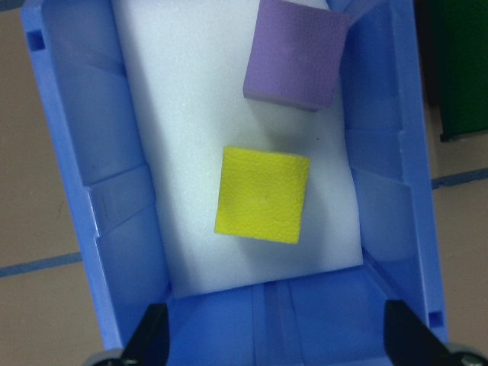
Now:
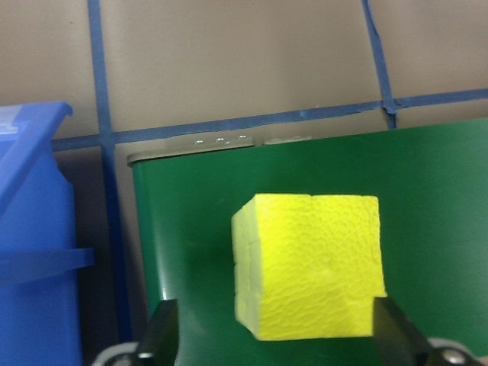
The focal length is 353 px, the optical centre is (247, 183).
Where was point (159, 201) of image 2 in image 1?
out of view
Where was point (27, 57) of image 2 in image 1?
out of view
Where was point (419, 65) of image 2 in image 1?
out of view
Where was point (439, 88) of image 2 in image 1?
out of view
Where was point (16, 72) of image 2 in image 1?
out of view
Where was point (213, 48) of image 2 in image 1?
out of view
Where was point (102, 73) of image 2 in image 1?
out of view
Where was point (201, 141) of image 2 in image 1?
out of view
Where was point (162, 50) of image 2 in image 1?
out of view
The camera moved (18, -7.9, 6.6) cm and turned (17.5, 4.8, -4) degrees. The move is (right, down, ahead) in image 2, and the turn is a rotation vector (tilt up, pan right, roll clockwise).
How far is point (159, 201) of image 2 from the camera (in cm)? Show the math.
Same point in image 1: out of view, so can't triangulate
Depth ≈ 21.9 cm
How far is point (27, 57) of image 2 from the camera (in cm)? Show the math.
Same point in image 1: out of view, so can't triangulate
Depth ≈ 29.7 cm
